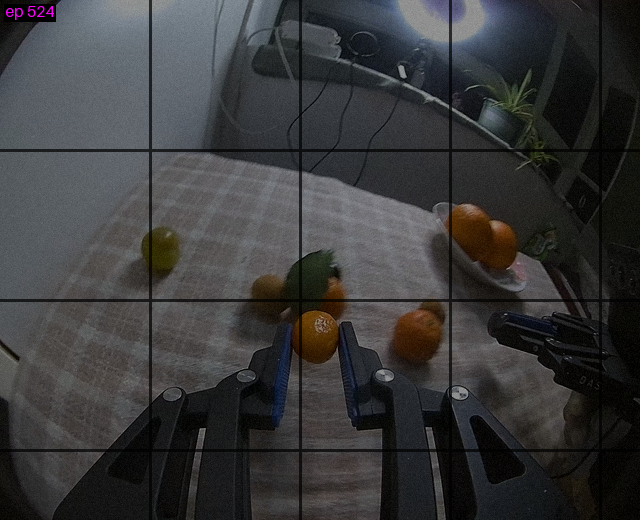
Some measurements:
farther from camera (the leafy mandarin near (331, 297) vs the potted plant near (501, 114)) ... potted plant
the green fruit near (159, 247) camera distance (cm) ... 15.5
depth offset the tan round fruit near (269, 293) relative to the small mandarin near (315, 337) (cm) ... 5.0
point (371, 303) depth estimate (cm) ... 20.4
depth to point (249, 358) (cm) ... 14.2
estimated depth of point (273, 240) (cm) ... 22.5
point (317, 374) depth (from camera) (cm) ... 14.6
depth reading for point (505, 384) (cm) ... 16.6
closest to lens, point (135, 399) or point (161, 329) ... point (135, 399)
